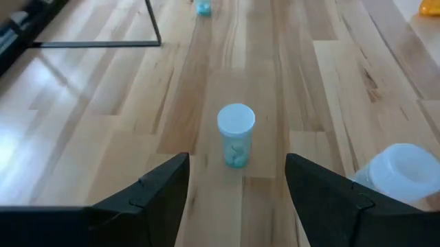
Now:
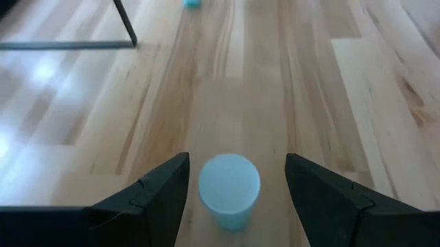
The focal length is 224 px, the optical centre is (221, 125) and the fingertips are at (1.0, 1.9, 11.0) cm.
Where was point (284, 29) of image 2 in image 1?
[277, 33]
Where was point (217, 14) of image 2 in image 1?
[224, 21]
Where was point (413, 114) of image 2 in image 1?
[369, 94]
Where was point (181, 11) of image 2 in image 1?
[195, 18]
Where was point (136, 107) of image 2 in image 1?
[164, 88]
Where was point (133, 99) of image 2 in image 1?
[161, 83]
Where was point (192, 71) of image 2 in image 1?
[205, 63]
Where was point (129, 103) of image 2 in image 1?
[158, 86]
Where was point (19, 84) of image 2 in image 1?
[71, 73]
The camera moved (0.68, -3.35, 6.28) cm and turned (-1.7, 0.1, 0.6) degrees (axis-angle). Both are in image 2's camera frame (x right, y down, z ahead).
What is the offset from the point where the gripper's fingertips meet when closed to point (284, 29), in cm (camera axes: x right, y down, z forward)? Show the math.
In image 1: (277, 33)
Lens distortion: small
With the camera's turn undone = (277, 33) rotated by (1.7, -0.1, -0.6) degrees = (276, 25)
Parallax in x = 276 - 284 = -8 px, too small to triangulate
Depth: about 24.0 cm
Right of the camera: about 6.9 cm
Down from the camera: about -10.4 cm
Offset = (right, down, depth) - fingertips = (6.9, -10.4, 24.0) - (1.0, 1.9, 11.0) = (5.9, -12.3, 13.0) cm
Between the fingers? no
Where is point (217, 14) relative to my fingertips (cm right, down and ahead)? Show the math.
In image 1: (224, 21)
Lens distortion: small
With the camera's turn undone = (224, 21) rotated by (1.7, -0.1, -0.6) degrees = (223, 13)
Parallax in x = 223 - 217 = 6 px, too small to triangulate
Depth: about 26.5 cm
Right of the camera: about -0.5 cm
Down from the camera: about -13.3 cm
Offset = (right, down, depth) - fingertips = (-0.5, -13.3, 26.5) - (1.0, 1.9, 11.0) = (-1.5, -15.2, 15.5) cm
Between the fingers? no
